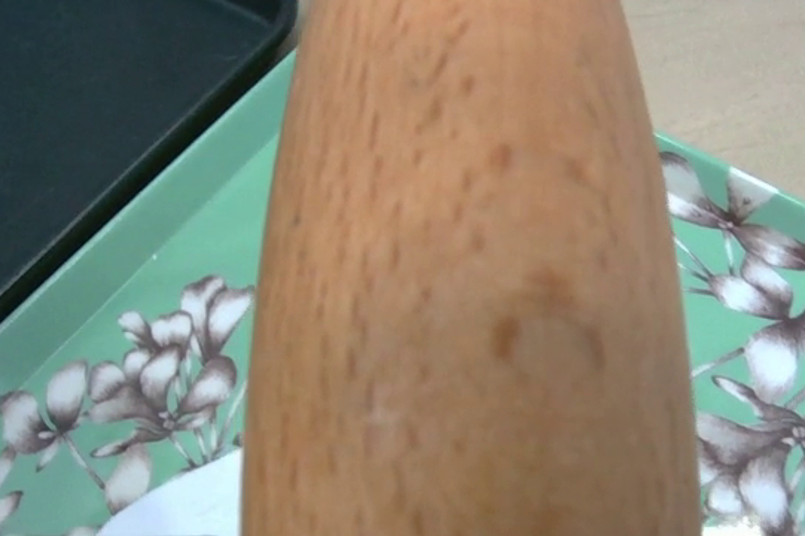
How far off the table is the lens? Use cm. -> 21.6 centimeters.
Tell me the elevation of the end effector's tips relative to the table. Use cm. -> 7.1 centimeters.
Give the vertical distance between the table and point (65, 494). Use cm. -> 0.0 centimeters.
